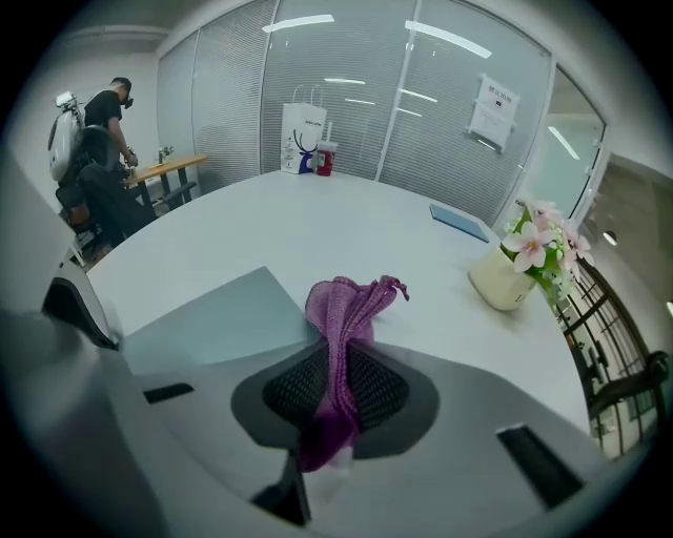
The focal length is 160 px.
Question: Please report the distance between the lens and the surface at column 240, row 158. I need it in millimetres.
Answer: 1306 mm

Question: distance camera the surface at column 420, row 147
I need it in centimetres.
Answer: 94 cm

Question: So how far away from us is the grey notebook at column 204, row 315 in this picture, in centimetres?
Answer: 12 cm

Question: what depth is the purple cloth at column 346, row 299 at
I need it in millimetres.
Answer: 109 mm

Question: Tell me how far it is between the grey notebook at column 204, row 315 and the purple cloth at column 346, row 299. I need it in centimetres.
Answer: 14 cm

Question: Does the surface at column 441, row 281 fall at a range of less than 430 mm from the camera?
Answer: Yes

